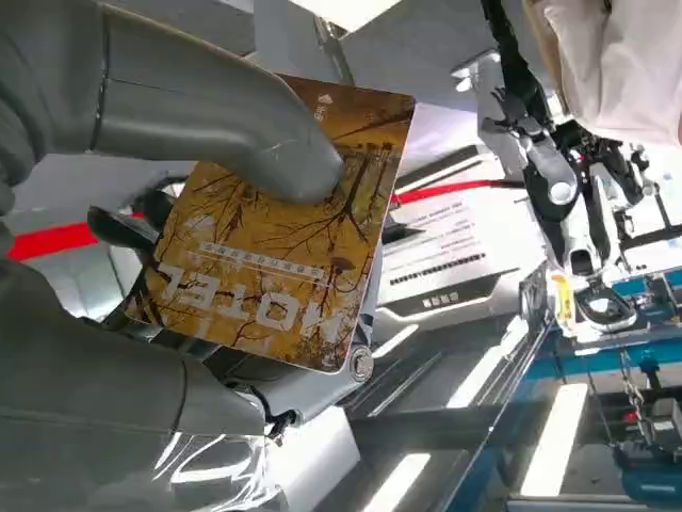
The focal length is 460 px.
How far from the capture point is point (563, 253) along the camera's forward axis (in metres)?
1.824

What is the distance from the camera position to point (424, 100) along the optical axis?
12.971 ft

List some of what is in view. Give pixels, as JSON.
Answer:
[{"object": "card", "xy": [274, 229]}]

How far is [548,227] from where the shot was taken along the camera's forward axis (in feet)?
6.373

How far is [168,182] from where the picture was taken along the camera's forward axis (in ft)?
11.941

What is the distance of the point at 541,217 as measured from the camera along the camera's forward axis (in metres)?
1.943
